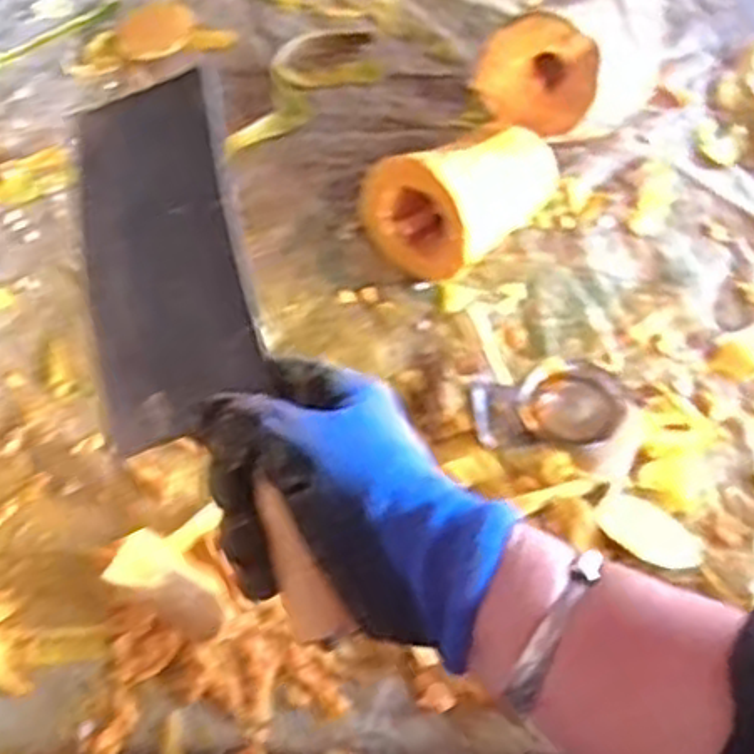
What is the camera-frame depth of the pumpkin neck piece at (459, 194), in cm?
75.2
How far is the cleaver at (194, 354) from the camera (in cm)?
43.4
